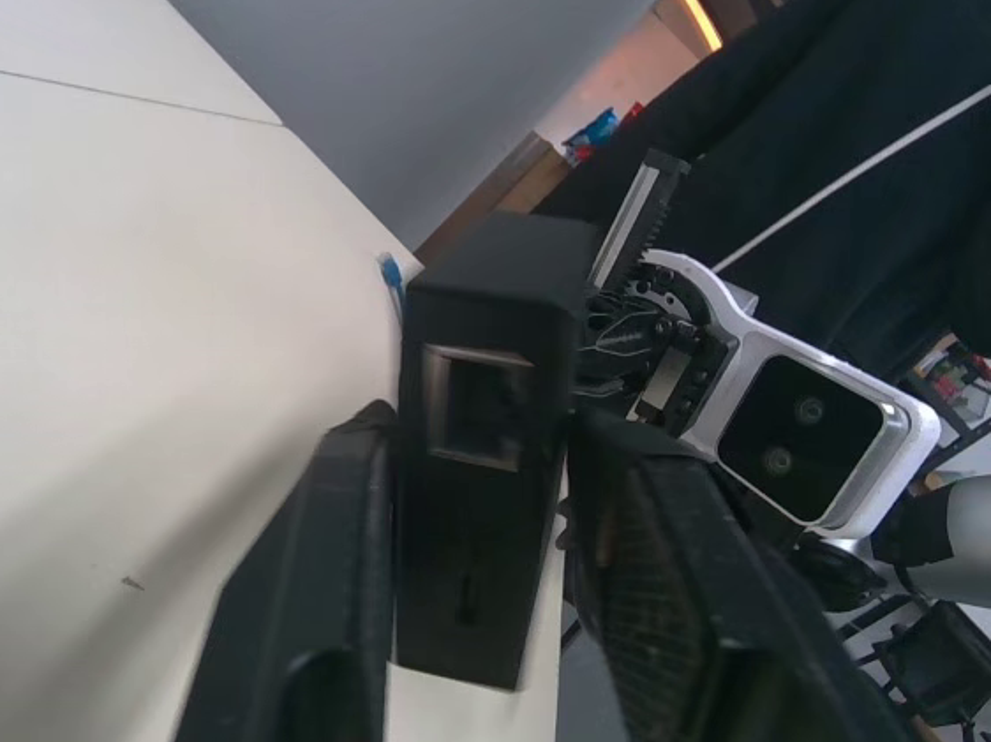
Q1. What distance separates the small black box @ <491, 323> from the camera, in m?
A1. 0.081 m from the camera.

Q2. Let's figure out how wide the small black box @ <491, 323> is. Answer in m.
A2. Somewhere near 0.020 m.

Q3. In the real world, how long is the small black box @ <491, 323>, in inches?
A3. My estimate is 2.8 in.

